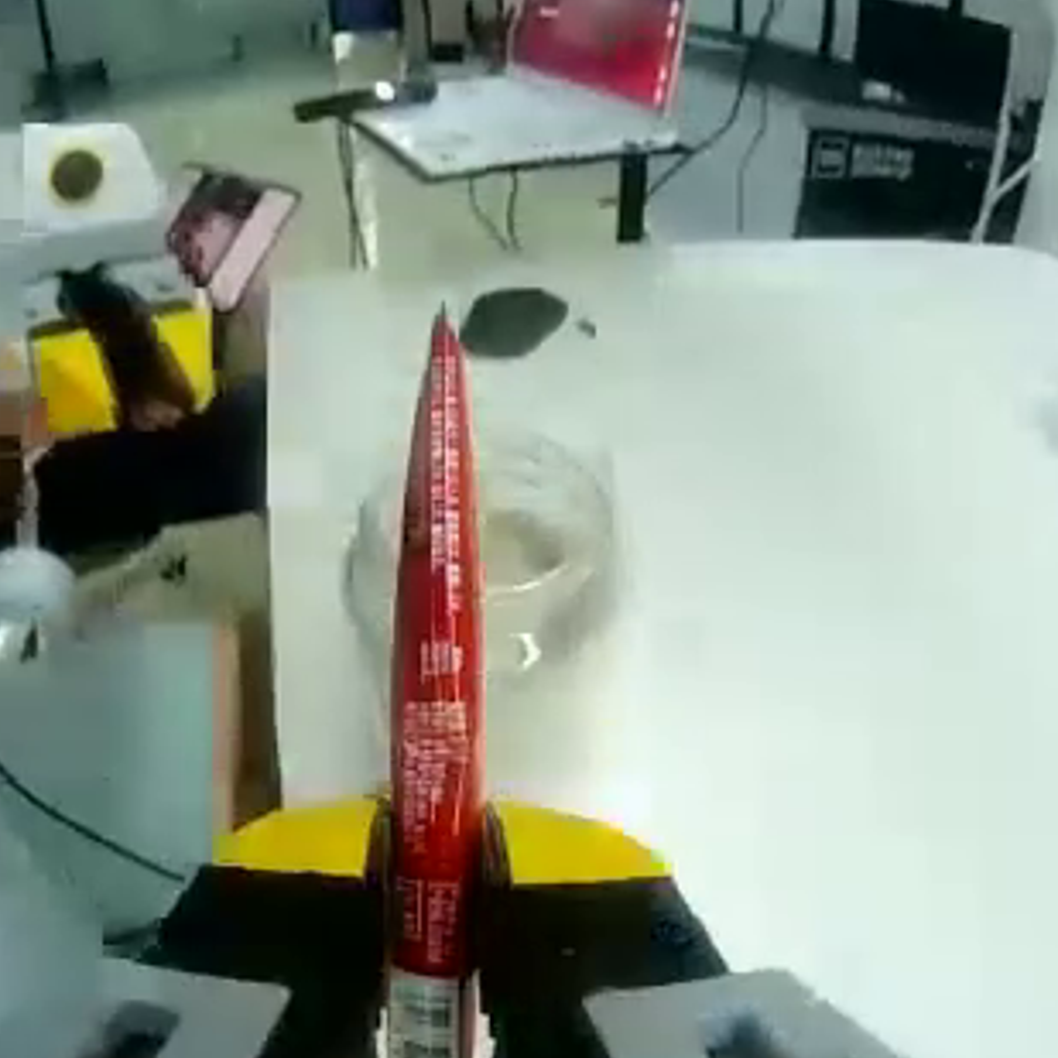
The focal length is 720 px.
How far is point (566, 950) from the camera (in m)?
0.067
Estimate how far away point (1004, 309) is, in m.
0.644
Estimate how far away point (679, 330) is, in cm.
58.2
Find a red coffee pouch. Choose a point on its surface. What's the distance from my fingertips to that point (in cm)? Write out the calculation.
Where the fingertips would meet: at (499, 757), depth ≈ 12.8 cm
Red coffee pouch: at (433, 707), depth ≈ 10.4 cm
Ahead = object depth - fingertip depth = 10.4 - 12.8 = -2.4 cm
Right of the fingertips ≈ -1.2 cm
Down from the fingertips ≈ -1.9 cm
Distance = sqrt(ahead^2 + right^2 + down^2) = sqrt((-2.4)^2 + (-1.2)^2 + (-1.9)^2) = 3.3 cm
